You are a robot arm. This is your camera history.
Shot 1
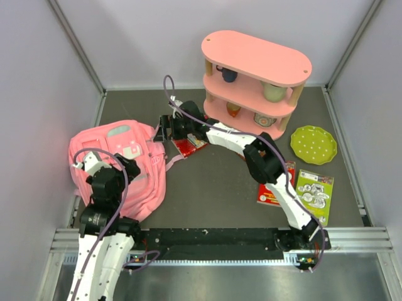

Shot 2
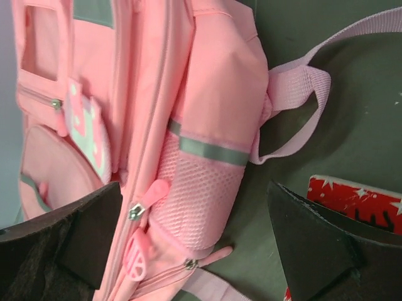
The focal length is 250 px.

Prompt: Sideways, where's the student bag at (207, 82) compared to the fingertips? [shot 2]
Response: Right 0.008 m.

